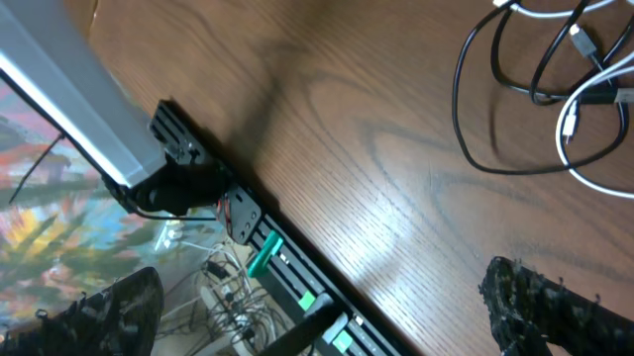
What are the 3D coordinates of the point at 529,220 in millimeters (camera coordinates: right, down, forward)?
(198, 40, 292)

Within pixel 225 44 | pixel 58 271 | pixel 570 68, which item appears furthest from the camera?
pixel 58 271

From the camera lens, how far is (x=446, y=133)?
328 millimetres

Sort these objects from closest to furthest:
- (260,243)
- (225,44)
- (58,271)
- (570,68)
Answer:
(570,68) < (260,243) < (225,44) < (58,271)

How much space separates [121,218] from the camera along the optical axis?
3.852 feet

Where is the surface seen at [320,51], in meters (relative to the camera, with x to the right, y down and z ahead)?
(0.008, -0.157, 0.404)

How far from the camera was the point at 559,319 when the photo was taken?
6.6 centimetres

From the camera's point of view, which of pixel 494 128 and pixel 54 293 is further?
pixel 54 293

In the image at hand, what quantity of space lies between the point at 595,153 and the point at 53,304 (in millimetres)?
1625

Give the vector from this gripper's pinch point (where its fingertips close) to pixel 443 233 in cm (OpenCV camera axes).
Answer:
(13.5, 2.5, 23.9)

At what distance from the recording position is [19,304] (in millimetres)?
1097

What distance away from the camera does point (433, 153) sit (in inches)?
13.23

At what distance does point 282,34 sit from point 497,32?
0.26 meters

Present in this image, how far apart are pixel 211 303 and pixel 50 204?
0.99m

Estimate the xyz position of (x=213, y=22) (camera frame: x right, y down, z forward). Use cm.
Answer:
(-15.9, -24.5, 50.7)

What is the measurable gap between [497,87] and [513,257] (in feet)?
0.53

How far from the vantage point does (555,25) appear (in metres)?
0.28

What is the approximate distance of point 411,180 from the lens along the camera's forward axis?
1.146 feet

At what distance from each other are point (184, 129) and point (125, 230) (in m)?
0.92

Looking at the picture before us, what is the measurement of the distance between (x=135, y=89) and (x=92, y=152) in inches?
16.64

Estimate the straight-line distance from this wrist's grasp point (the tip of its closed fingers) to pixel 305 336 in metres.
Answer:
0.27

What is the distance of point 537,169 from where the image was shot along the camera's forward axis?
0.29 metres

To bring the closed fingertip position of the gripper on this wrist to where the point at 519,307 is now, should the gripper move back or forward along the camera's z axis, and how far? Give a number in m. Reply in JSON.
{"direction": "back", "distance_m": 0.021}

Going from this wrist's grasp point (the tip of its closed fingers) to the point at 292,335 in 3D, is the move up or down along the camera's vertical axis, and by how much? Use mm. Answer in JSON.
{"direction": "down", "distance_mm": 127}

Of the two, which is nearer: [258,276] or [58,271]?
[258,276]

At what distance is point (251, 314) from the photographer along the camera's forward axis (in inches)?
61.21

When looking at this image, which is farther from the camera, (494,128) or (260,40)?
(260,40)
